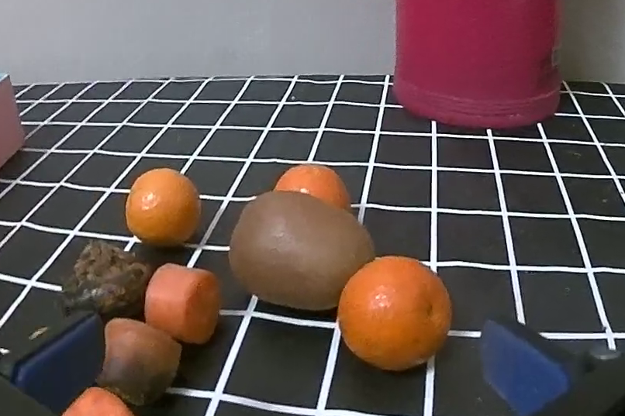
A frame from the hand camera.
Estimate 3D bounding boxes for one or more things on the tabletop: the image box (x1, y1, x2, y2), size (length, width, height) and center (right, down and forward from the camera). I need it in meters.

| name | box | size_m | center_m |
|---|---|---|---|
| orange fruit | [337, 256, 452, 371] | [0.041, 0.027, 0.040] | [0.030, 0.045, 0.207] |

